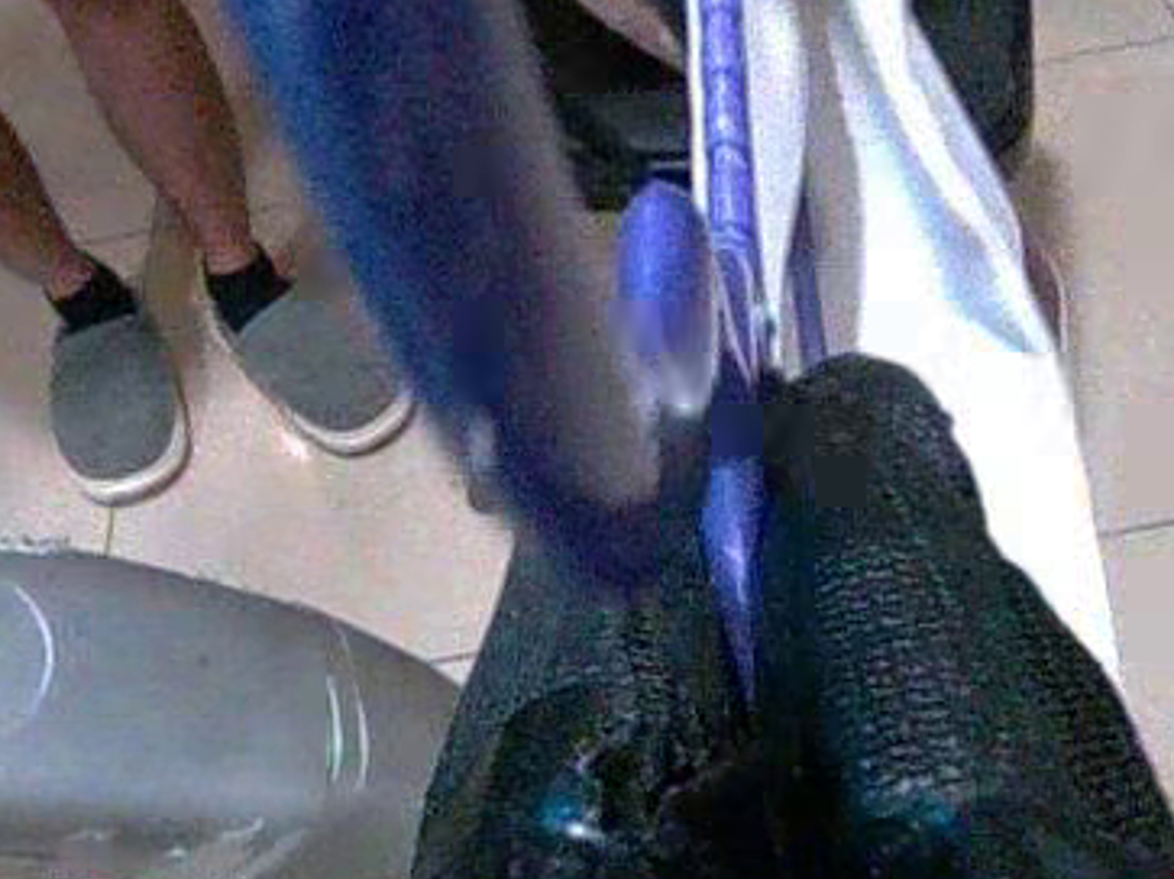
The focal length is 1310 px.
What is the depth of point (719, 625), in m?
0.069
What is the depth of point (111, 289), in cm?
121.4
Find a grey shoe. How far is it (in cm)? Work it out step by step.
Pixel: (118, 415)
Endpoints: (52, 428), (180, 394)
Span in the image = √((180 - 52)² + (428 - 394)²) = 132 px
Physical span ≈ 11.4 cm
Depth = focal length × physical span / span in the image = 1310 × 11.4 / 132 = 113.1 cm
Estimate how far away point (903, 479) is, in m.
0.073
